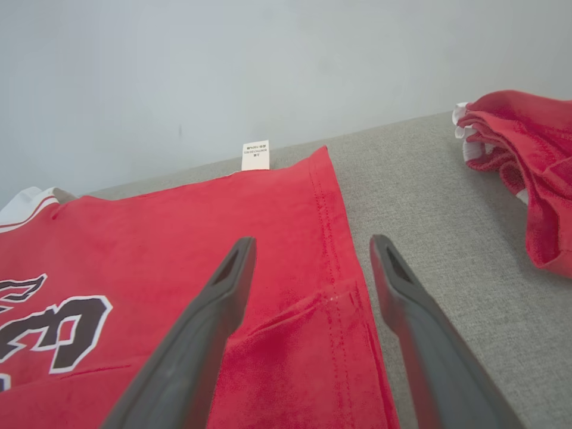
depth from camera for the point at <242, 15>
~39.6 cm.
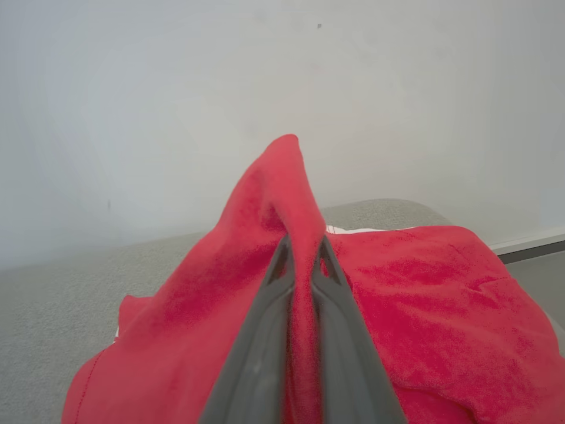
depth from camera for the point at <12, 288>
~35.7 cm.
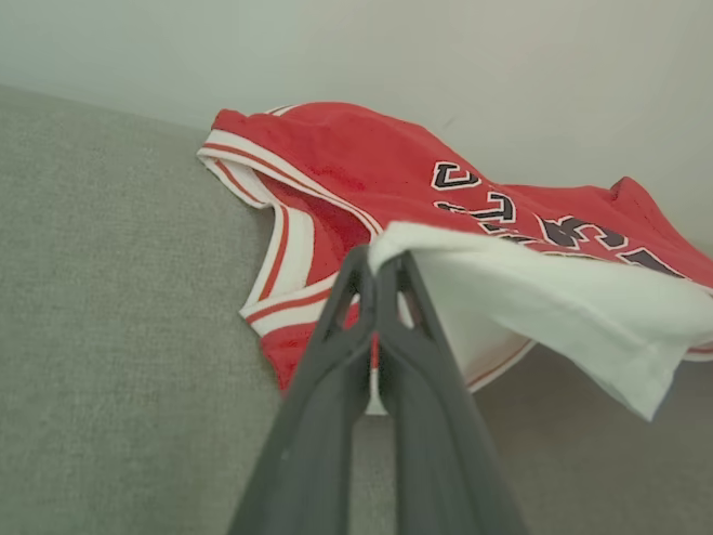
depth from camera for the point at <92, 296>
~20.7 cm.
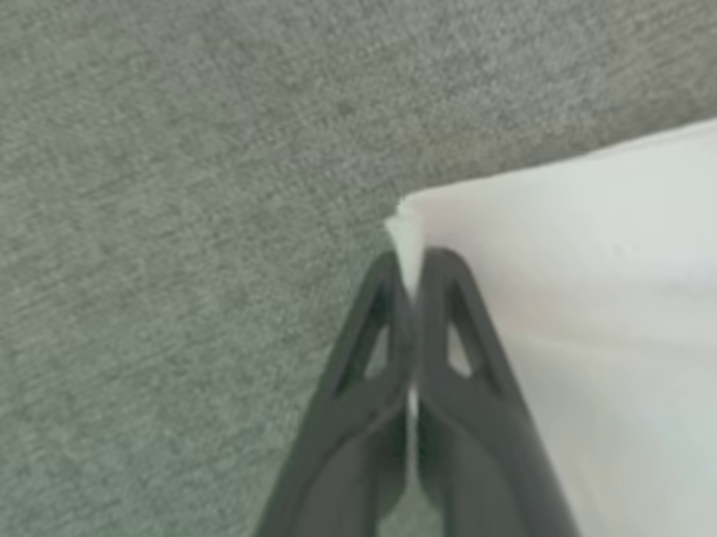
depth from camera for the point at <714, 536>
~11.3 cm.
